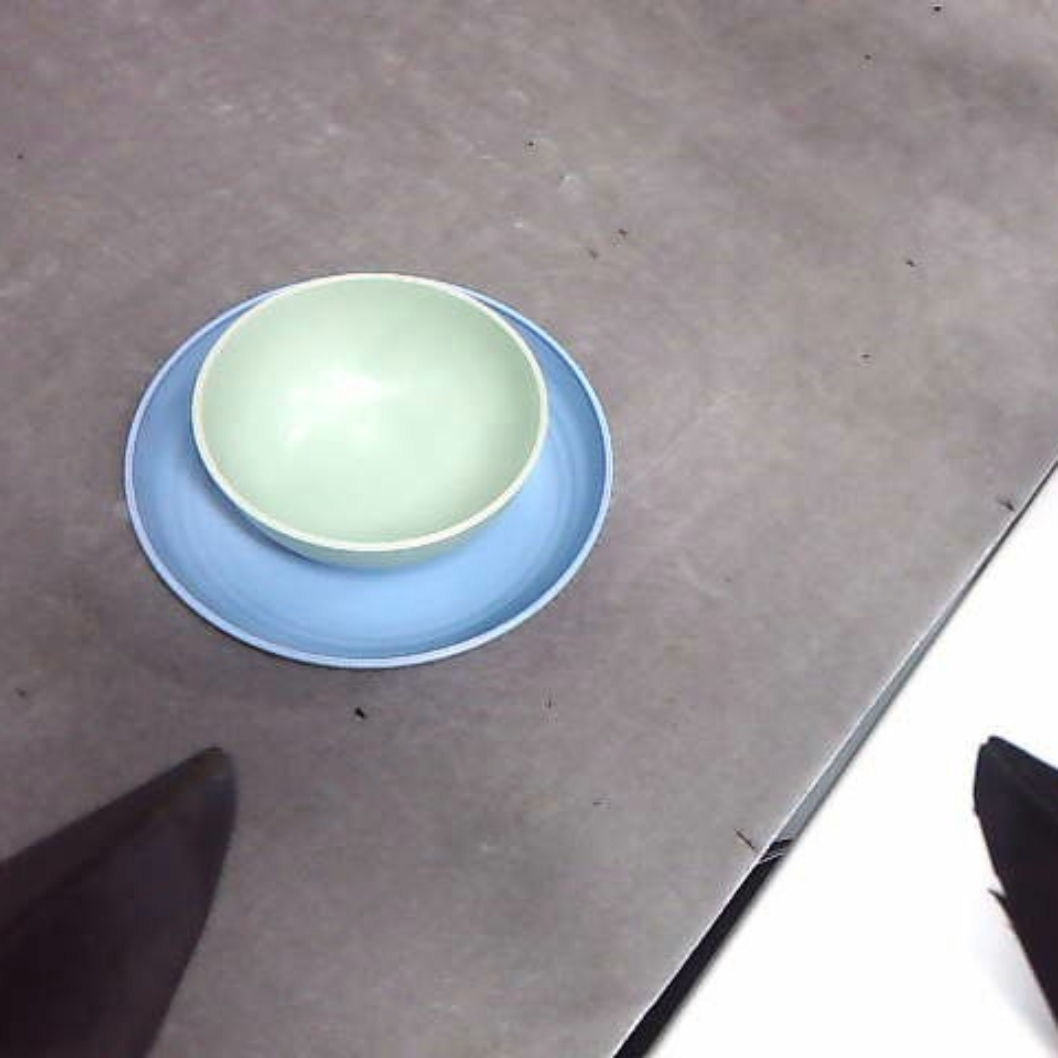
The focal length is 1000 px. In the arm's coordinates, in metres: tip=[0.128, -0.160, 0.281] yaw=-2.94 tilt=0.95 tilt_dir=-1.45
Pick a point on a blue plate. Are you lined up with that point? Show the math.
Blue plate: at (296, 607)
Where the gripper would land if lowered straight down: (532, 1051)
Error right in the picture ~ -0.102 m
Error up in the picture ~ 0.156 m
Picture right, in the arm's axes = (cos(yaw), sin(yaw)) = (cos(-2.94), sin(-2.94)) = (-0.980, -0.200)
Picture up, in the arm's axes = (-sin(yaw), cos(yaw)) = (0.200, -0.980)
Move = error right * picture right + error up * picture up = -0.102 * (-0.980, -0.200) + 0.156 * (0.200, -0.980) = (0.131, -0.132) m
New position = tip + move = (0.128, -0.160) + (0.131, -0.132) = (0.259, -0.292) m
Length of the move = sqrt(0.131**2 + (-0.132)**2) = 0.186 m
Lined up (within 0.02 m)? 0.186 >= 0.02, so no
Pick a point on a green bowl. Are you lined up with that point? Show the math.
Green bowl: at (369, 408)
Where the gripper would land if lowered straight down: (532, 1051)
Error right in the picture ~ -0.087 m
Error up in the picture ~ 0.262 m
Picture right, in the arm's axes = (cos(yaw), sin(yaw)) = (cos(-2.94), sin(-2.94)) = (-0.980, -0.200)
Picture up, in the arm's axes = (-sin(yaw), cos(yaw)) = (0.200, -0.980)
Move = error right * picture right + error up * picture up = -0.087 * (-0.980, -0.200) + 0.262 * (0.200, -0.980) = (0.138, -0.239) m
New position = tip + move = (0.128, -0.160) + (0.138, -0.239) = (0.266, -0.399) m
Length of the move = sqrt(0.138**2 + (-0.239)**2) = 0.276 m
Lined up (within 0.02 m)? 0.276 >= 0.02, so no
